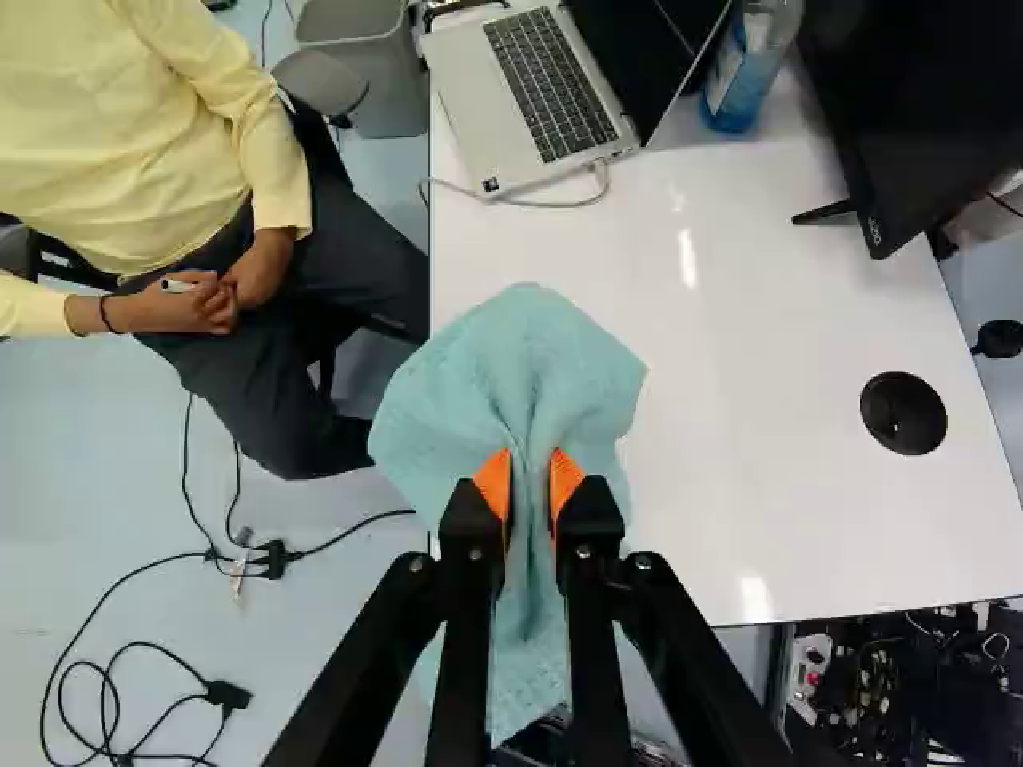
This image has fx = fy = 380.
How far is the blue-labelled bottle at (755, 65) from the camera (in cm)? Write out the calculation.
Actual span: about 7.3 cm
Edges: (718, 50), (777, 74)
Apparent span = sqrt((777 - 718)^2 + (74 - 50)^2) = 64 px
Depth = focal length * actual span / apparent span = 380 * 7.3 / 64 = 43.3 cm
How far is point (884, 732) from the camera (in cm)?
79.2
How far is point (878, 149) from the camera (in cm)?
37.9
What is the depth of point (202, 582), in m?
1.145
